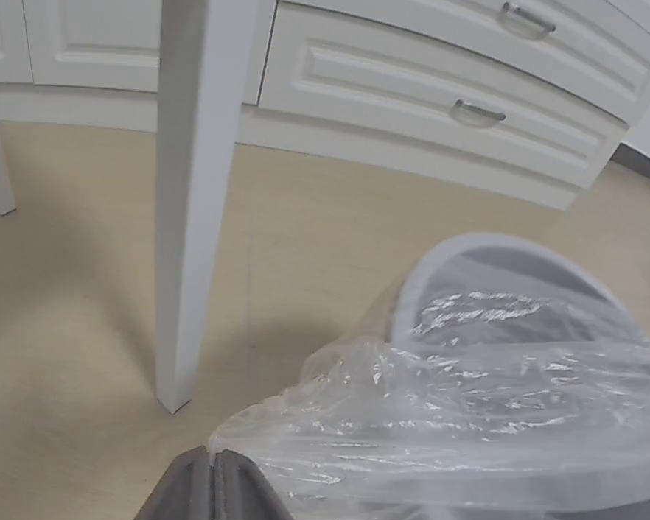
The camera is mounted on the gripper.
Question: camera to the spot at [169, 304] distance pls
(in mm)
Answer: Its depth is about 211 millimetres.

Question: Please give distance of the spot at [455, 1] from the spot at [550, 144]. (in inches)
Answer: I get 15.2 inches.

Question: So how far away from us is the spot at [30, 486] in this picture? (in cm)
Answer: About 23.0 centimetres from the camera.

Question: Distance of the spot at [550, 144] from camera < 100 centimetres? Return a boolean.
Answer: True

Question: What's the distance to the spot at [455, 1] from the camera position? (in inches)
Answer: Looks like 20.9 inches.

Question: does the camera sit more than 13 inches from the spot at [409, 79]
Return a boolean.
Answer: True

